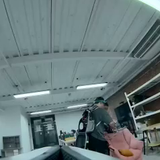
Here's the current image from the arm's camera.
The camera sees point <129, 116> at a depth of 395 centimetres.
The camera sees point <124, 71> at a depth of 426 centimetres.
The camera sees point <41, 28> at a depth of 183 centimetres.
The camera sees point <8, 89> at a depth of 319 centimetres.
The camera sees point <132, 56> at a depth of 319 centimetres.
The camera sees point <7, 91> at a depth of 326 centimetres.
The distance from the camera to point <15, 68> is 247 centimetres.
Going straight from point <7, 91> to point <8, 89> covers 20 centimetres.
